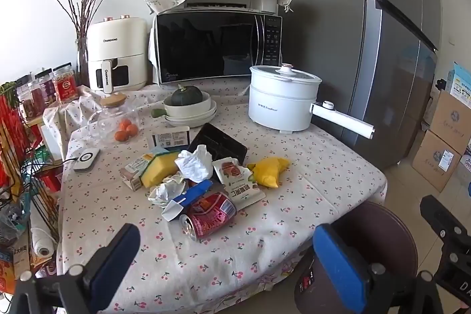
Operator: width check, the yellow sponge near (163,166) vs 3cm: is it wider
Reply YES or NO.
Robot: YES
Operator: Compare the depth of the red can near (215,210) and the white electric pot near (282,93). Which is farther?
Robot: white electric pot
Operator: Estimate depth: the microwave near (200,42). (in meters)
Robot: 0.583
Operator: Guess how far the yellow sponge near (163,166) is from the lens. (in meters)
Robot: 0.347
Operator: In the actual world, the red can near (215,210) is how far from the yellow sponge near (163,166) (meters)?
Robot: 0.117
